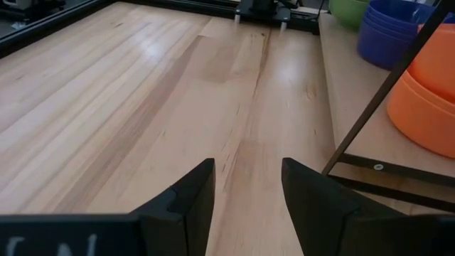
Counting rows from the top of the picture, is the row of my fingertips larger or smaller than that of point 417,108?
Larger
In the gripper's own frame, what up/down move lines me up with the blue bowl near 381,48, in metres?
Up 0.054 m
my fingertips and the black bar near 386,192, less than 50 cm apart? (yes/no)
Yes
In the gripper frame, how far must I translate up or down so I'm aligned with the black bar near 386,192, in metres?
Down 0.084 m
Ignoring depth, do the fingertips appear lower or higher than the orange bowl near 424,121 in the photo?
Lower
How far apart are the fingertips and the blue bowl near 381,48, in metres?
0.315 m
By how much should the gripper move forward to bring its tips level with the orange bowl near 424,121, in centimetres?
9.6 cm
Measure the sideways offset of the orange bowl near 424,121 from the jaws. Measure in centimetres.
Right 16.1 cm
